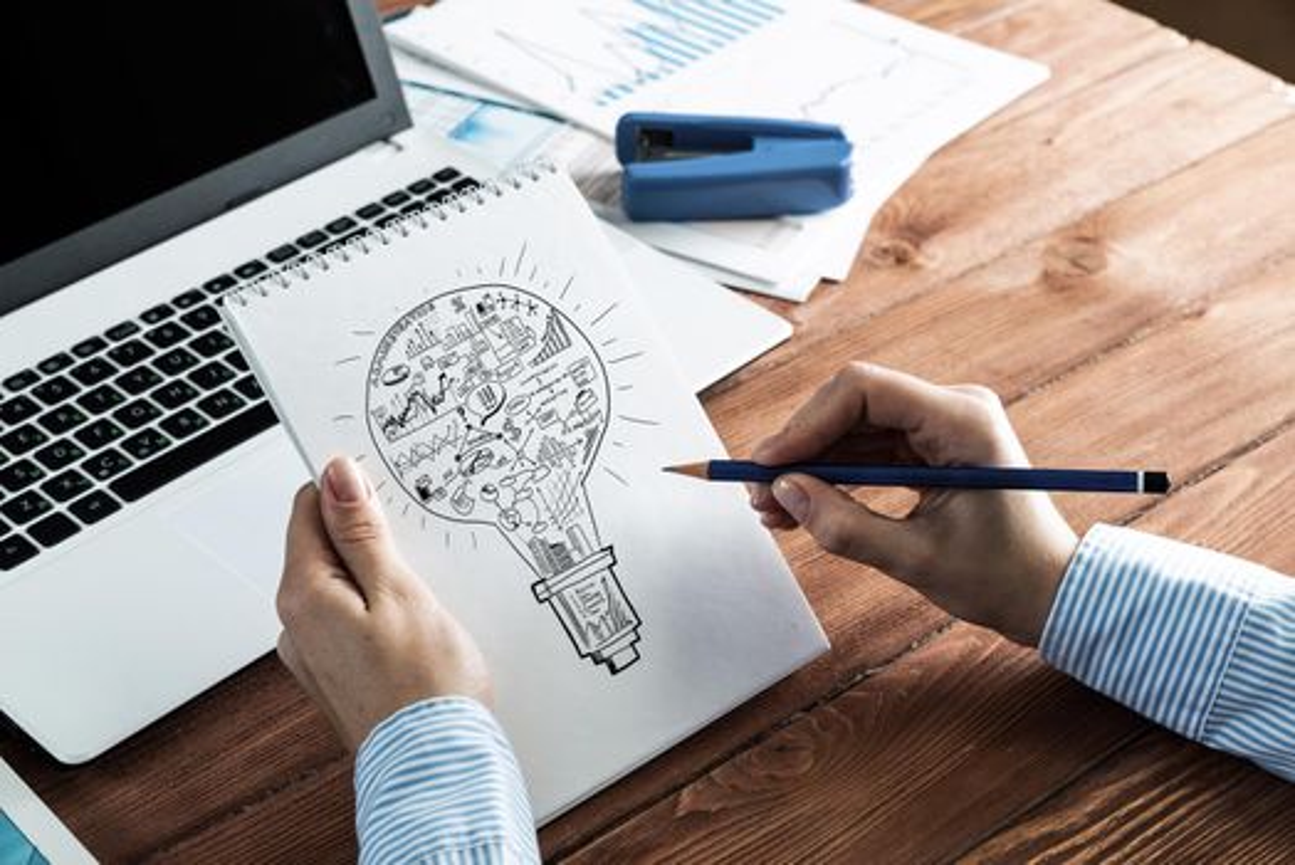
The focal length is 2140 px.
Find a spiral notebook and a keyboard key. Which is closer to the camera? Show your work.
Spiral notebook: at (537, 470), depth ≈ 77.1 cm
Keyboard key: at (194, 453), depth ≈ 85.2 cm
Comparison: 77.1 < 85.2
Answer: spiral notebook
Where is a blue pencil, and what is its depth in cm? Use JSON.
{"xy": [932, 475], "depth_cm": 74.5}
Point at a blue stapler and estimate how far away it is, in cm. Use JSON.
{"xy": [727, 166], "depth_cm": 96.9}
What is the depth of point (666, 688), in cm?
75.4
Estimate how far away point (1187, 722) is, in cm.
74.6
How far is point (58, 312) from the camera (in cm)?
92.0
